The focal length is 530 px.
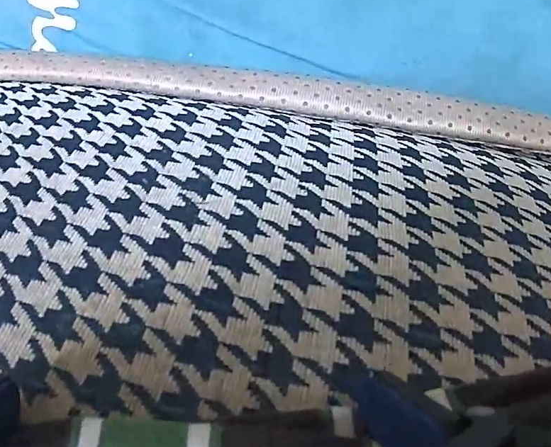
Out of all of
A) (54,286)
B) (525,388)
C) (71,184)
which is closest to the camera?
(525,388)

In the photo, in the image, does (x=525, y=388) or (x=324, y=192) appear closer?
(x=525, y=388)

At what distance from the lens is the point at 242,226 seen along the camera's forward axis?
219mm

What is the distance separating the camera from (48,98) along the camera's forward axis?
0.304 metres

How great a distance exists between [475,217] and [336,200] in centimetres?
7.0

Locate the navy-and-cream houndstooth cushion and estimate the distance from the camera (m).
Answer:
(108, 208), 0.219 m

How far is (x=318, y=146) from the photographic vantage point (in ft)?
0.930

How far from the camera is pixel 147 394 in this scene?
0.153 meters

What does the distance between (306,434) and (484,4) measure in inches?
12.36

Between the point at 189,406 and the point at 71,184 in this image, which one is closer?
the point at 189,406

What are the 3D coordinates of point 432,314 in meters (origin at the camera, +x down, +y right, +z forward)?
(0.033, 0.060, 0.191)

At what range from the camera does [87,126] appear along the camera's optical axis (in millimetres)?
277

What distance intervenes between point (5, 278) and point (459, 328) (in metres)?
0.173

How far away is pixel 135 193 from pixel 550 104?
29.1 cm

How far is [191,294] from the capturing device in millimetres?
186

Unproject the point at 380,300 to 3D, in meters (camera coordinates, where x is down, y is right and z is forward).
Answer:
(0.028, 0.040, 0.194)

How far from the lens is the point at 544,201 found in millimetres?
266

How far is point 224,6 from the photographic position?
336 millimetres
